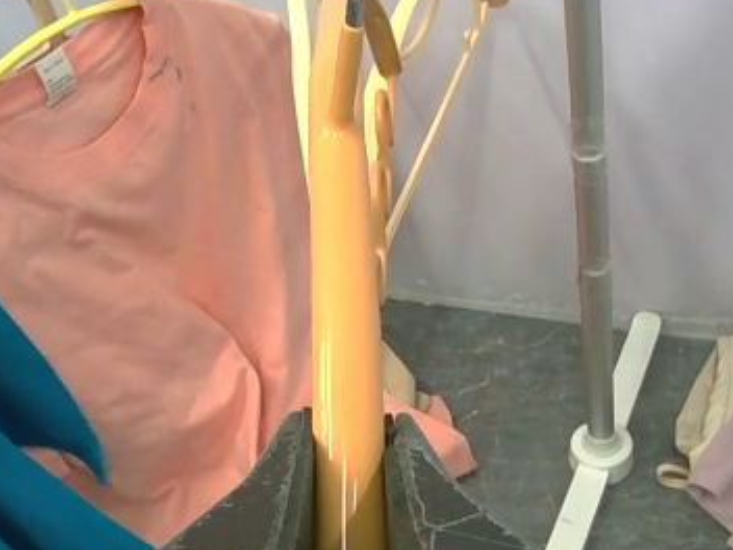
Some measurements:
The distance from the surface at (565, 428) to the surface at (548, 407) is 0.032 meters.
In the depth comparison of the surface at (321, 440) and the surface at (392, 321), the closer one is the surface at (321, 440).
The segment joining the surface at (277, 263) and the surface at (440, 261) has a length of 0.269 meters.
The camera is separated from the surface at (440, 261) by 0.937 meters.
Relative to the camera, the surface at (277, 263) sits at a depth of 0.723 meters.
The difference in camera distance, the surface at (548, 407) minus the surface at (180, 36), is 0.188 meters.
The camera is separated from the surface at (565, 428) by 0.802 meters.
